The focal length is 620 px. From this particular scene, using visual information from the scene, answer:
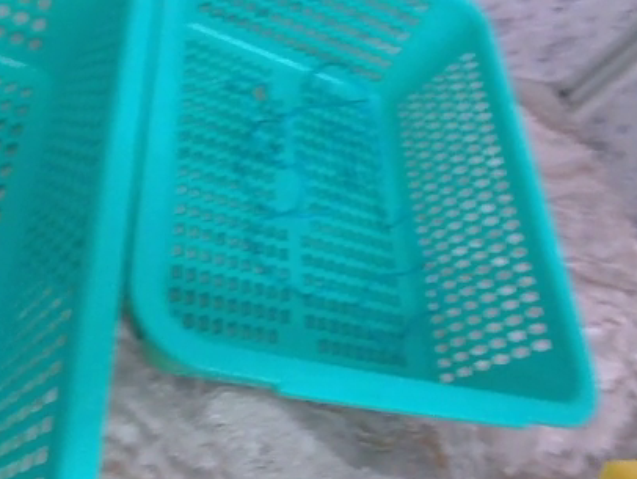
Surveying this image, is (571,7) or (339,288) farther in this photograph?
(571,7)

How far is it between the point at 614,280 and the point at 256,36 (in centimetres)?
41.2

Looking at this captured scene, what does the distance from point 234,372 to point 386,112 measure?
1.174 ft

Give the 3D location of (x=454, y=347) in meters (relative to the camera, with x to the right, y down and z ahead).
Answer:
(0.089, 0.071, 0.410)

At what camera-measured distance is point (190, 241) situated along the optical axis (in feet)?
1.23

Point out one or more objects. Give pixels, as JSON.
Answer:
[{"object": "blue cable", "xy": [292, 154]}]

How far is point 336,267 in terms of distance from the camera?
0.43 meters

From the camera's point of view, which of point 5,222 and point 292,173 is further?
point 292,173

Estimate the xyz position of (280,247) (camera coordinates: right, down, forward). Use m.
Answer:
(-0.026, 0.005, 0.410)

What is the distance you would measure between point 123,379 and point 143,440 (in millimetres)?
33

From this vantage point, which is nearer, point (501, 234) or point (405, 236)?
point (501, 234)

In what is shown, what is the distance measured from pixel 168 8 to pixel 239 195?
0.445 feet

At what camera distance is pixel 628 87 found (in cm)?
77.8

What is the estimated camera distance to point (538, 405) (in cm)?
31.1

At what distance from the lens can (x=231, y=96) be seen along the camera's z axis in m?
0.46

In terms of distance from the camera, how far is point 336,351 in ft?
1.29

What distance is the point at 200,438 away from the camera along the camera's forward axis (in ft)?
1.05

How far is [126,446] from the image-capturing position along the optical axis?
11.70 inches
